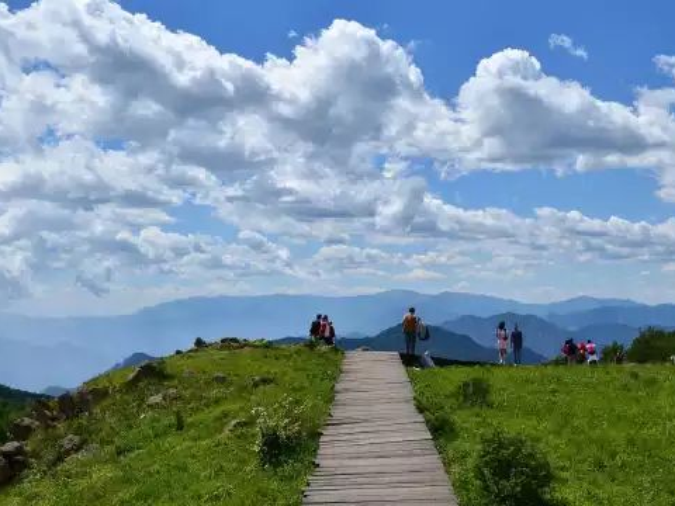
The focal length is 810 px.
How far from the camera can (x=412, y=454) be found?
21534 millimetres

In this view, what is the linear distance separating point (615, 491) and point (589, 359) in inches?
1115

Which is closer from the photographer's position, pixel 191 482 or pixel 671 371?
pixel 191 482

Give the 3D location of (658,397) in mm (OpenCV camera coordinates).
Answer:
(12003, 5391, 29854)

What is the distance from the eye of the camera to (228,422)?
2877 centimetres

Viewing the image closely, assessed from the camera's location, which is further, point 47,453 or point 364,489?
point 47,453

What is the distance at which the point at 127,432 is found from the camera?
102 ft

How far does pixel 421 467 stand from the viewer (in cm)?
2032

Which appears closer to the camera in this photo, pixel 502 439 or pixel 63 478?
pixel 502 439

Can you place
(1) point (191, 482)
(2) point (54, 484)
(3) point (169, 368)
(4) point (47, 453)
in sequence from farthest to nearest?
(3) point (169, 368) > (4) point (47, 453) > (2) point (54, 484) > (1) point (191, 482)

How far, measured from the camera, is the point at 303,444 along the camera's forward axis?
2314 cm

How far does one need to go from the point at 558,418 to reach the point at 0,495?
69.1ft

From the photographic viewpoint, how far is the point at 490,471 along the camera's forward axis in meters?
17.9

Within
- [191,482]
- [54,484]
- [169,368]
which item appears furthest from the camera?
[169,368]

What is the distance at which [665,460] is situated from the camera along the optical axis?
22.3m

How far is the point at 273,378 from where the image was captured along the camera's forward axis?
35629mm

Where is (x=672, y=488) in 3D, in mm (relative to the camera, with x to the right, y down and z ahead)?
(8425, 5924, 20057)

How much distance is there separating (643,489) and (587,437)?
4.38m

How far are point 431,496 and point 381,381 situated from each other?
16206 millimetres

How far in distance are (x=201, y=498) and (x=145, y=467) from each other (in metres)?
5.31

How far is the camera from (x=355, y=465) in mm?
20801

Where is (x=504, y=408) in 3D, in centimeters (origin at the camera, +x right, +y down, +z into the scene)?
(593, 554, 2873)

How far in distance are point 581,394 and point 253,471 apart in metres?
14.6
